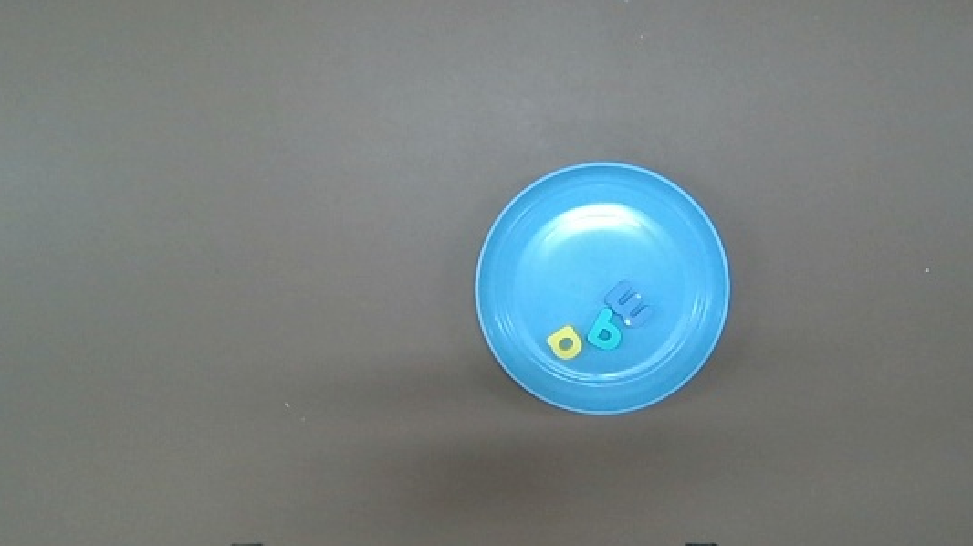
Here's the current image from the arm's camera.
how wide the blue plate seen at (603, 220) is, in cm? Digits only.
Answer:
19.9
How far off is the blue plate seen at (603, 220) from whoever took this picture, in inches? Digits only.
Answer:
22.3
